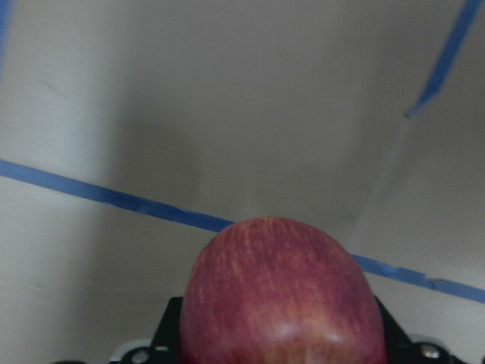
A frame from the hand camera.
How far above or below the gripper's pointing line does the apple sit in the in-hand camera?
up by 1.0 in
i need the depth for the apple
about 4.5 in
